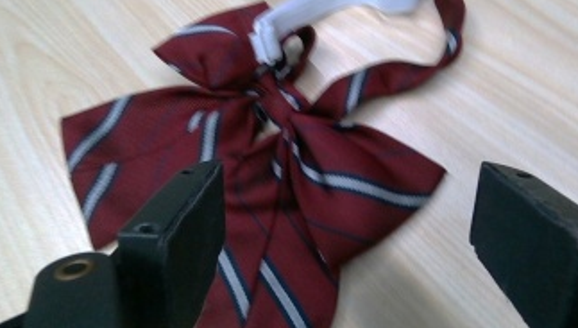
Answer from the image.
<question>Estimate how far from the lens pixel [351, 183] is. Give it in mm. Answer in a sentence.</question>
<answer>Pixel [351, 183] lies at roughly 140 millimeters from the camera.</answer>
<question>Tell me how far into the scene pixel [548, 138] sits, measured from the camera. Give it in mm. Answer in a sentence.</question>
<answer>In this image, the depth of pixel [548, 138] is roughly 146 millimeters.</answer>
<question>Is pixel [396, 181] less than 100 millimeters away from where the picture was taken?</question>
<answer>No</answer>
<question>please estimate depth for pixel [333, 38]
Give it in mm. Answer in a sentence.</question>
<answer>Seen from the camera, pixel [333, 38] lies at a depth of 182 millimeters.</answer>
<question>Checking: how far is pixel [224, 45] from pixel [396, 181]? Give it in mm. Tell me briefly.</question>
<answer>Straight-line distance, pixel [224, 45] to pixel [396, 181]: 93 millimeters.</answer>
